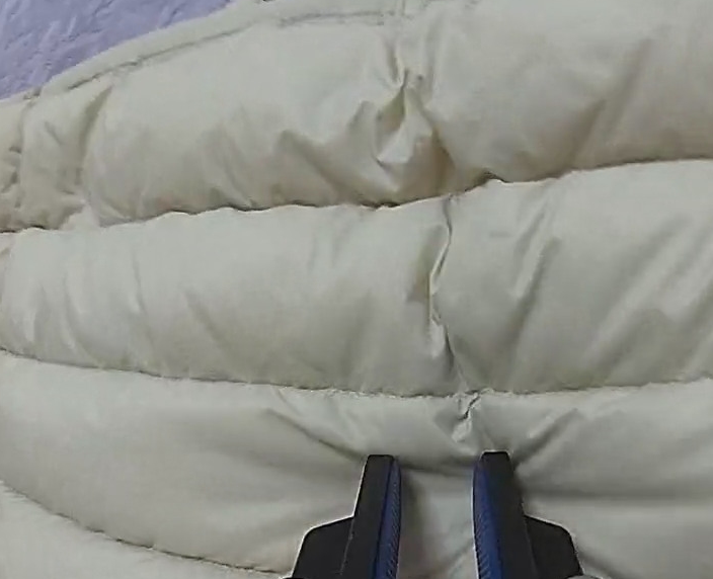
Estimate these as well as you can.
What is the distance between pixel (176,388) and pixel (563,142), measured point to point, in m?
0.099 m
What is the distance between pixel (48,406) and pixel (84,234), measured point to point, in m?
0.049 m
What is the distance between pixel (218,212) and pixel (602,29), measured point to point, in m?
0.093 m
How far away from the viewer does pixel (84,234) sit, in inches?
6.6 in
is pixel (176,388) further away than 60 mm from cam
Yep
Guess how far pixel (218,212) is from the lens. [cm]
14.4 cm
